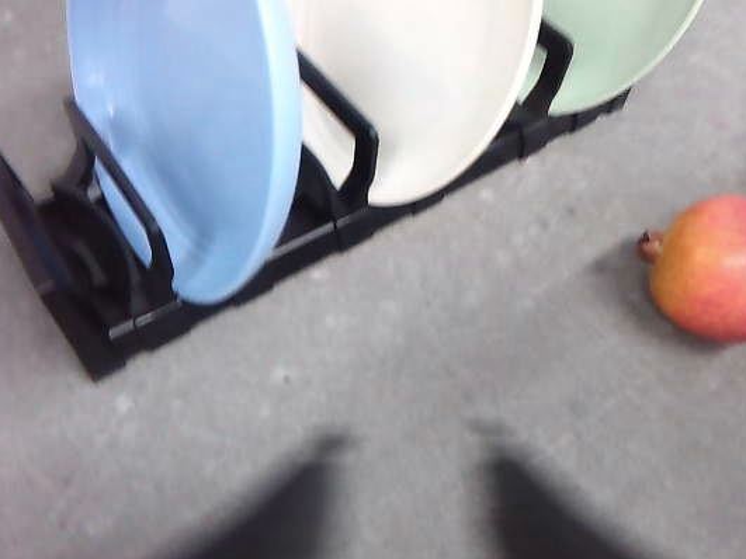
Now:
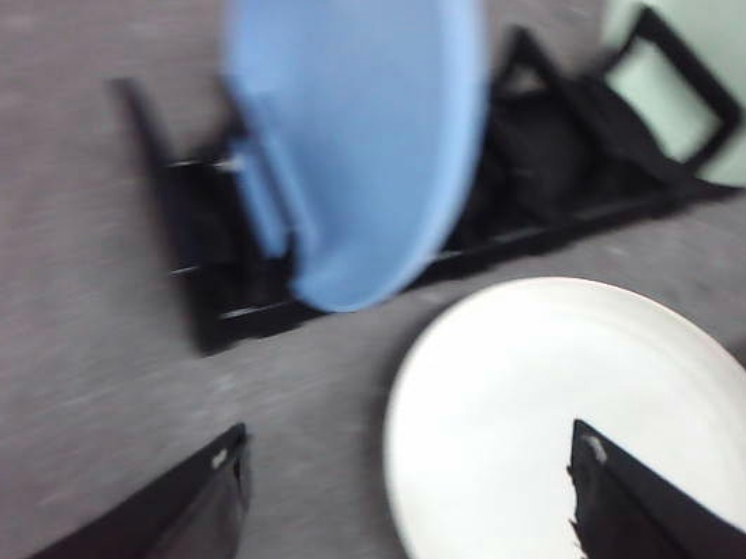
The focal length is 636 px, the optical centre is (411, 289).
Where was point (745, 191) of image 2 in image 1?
[592, 117]
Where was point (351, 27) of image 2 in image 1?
[170, 27]
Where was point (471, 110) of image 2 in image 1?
[282, 68]
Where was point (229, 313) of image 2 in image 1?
[113, 331]
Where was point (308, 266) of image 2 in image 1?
[181, 266]
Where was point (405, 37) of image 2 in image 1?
[216, 21]
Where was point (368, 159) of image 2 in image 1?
[216, 149]
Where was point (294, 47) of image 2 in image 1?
[124, 62]
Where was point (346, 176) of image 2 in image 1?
[201, 172]
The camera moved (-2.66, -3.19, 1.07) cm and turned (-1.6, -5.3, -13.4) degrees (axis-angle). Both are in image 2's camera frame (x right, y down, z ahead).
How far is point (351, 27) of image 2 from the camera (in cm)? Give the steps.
Same point in image 1: (170, 27)
Lens distortion: small
Without the rotation = (170, 27) rotated by (1.6, 5.3, 13.4) degrees = (300, -28)
Parallax in y = -28 - 27 = -55 px
Pixels from centre = -28 - 289 = -317 px
Depth = (focal length × move down - pixels from centre × move ahead) / parallax = (636 × (-3.19) - (-317) × 1.07) / (-55) = (-2028.84 - (-339.19)) / (-55) = -1689.65 / (-55) = 30.7 cm
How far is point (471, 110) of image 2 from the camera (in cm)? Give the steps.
Same point in image 1: (282, 68)
Lens distortion: small
Without the rotation = (282, 68) rotated by (1.6, 5.3, 13.4) degrees = (397, 33)
Parallax in y = 33 - 110 = -77 px
Pixels from centre = 33 - 289 = -256 px
Depth = (focal length × move down - pixels from centre × move ahead) / parallax = (636 × (-3.19) - (-256) × 1.07) / (-77) = (-2028.84 - (-273.92)) / (-77) = -1754.92 / (-77) = 22.8 cm
